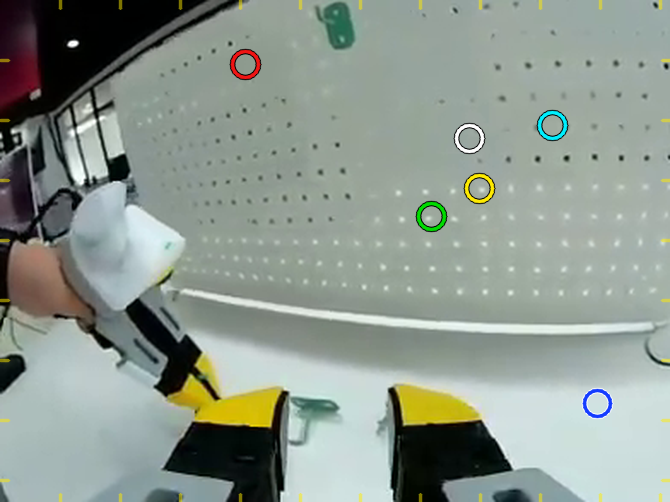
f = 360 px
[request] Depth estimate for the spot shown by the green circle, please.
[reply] 32 cm
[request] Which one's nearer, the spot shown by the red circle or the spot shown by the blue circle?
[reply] the spot shown by the blue circle
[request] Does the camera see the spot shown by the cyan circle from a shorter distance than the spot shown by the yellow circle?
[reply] yep
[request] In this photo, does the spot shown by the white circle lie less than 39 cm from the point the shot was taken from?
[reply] yep
